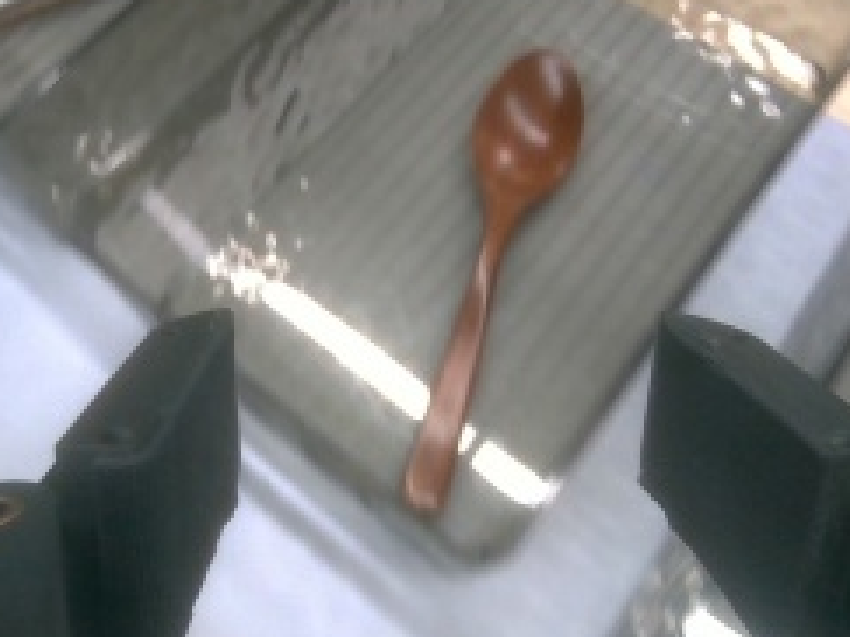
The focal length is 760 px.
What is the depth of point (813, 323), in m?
0.250
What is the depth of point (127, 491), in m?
0.066
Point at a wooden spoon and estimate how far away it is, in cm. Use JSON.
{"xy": [529, 113], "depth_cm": 28.5}
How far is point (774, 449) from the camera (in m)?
0.074
